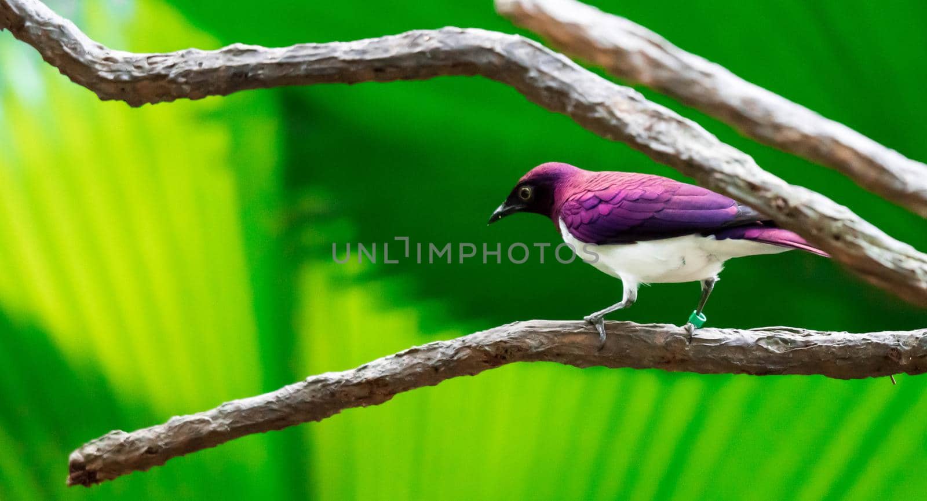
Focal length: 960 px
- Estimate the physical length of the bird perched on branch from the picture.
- around 0.163 m
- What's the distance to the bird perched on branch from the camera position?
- around 0.475 m
